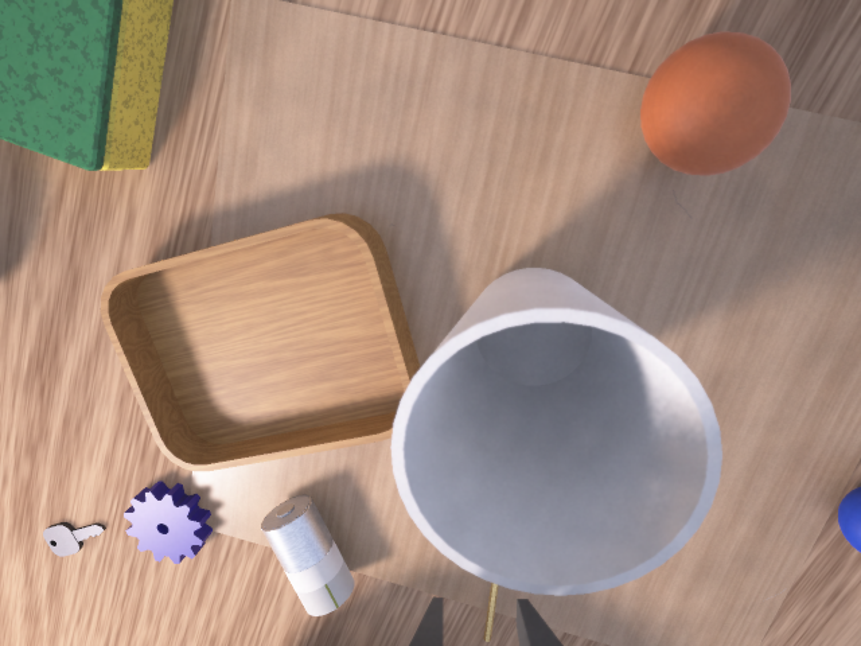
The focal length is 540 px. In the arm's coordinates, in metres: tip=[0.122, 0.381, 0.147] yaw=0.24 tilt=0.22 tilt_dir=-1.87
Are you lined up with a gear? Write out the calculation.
Gear: at (168, 522)
Spot straight below the gripper: (488, 479)
Gap right in the picture ≈ -0.160 m
Gap up in the picture ≈ -0.052 m
Picture right, in the arm's axes = (cos(yaw), sin(yaw)) = (cos(0.24), sin(0.24)) = (0.971, 0.238)
Picture up, in the arm's axes = (-sin(yaw), cos(yaw)) = (-0.238, 0.971)
Move = gap right × picture right + gap up × picture up = -0.160 × (0.971, 0.238) + (-0.052) × (-0.238, 0.971) = (-0.143, -0.089) m
New position = tip + move = (0.122, 0.381) + (-0.143, -0.089) = (-0.021, 0.292) m
Length of the move = √((-0.143)² + (-0.089)²) = 0.168 m
Lined up (within 0.02 m)? 0.168 ≥ 0.02, so no
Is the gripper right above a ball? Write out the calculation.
Ball: at (716, 104)
Spot straight below the gripper: (488, 479)
Gap right in the picture ≈ 0.062 m
Gap up in the picture ≈ 0.137 m
Picture right, in the arm's axes = (cos(yaw), sin(yaw)) = (cos(0.24), sin(0.24)) = (0.971, 0.238)
Picture up, in the arm's axes = (-sin(yaw), cos(yaw)) = (-0.238, 0.971)
Move = gap right × picture right + gap up × picture up = 0.062 × (0.971, 0.238) + 0.137 × (-0.238, 0.971) = (0.028, 0.148) m
New position = tip + move = (0.122, 0.381) + (0.028, 0.148) = (0.150, 0.529) m
Length of the move = √(0.028² + 0.148²) = 0.151 m
Lined up (within 0.02 m)? 0.151 ≥ 0.02, so no
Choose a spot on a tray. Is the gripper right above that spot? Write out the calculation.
Tray: at (265, 345)
Spot straight below the gripper: (488, 479)
Gap right in the picture ≈ -0.103 m
Gap up in the picture ≈ 0.043 m
Picture right, in the arm's axes = (cos(yaw), sin(yaw)) = (cos(0.24), sin(0.24)) = (0.971, 0.238)
Picture up, in the arm's axes = (-sin(yaw), cos(yaw)) = (-0.238, 0.971)
Move = gap right × picture right + gap up × picture up = -0.103 × (0.971, 0.238) + 0.043 × (-0.238, 0.971) = (-0.110, 0.017) m
New position = tip + move = (0.122, 0.381) + (-0.110, 0.017) = (0.012, 0.398) m
Length of the move = √((-0.110)² + 0.017²) = 0.111 m
Lined up (within 0.02 m)? 0.111 ≥ 0.02, so no
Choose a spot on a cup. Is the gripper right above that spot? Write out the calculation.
Cup: at (554, 442)
Spot straight below the gripper: (488, 479)
Gap right in the picture ≈ 0.023 m
Gap up in the picture ≈ 0.026 m
Picture right, in the arm's axes = (cos(yaw), sin(yaw)) = (cos(0.24), sin(0.24)) = (0.971, 0.238)
Picture up, in the arm's axes = (-sin(yaw), cos(yaw)) = (-0.238, 0.971)
Move = gap right × picture right + gap up × picture up = 0.023 × (0.971, 0.238) + 0.026 × (-0.238, 0.971) = (0.016, 0.031) m
New position = tip + move = (0.122, 0.381) + (0.016, 0.031) = (0.138, 0.412) m
Length of the move = √(0.016² + 0.031²) = 0.035 m
Lined up (within 0.02 m)? 0.035 ≥ 0.02, so no
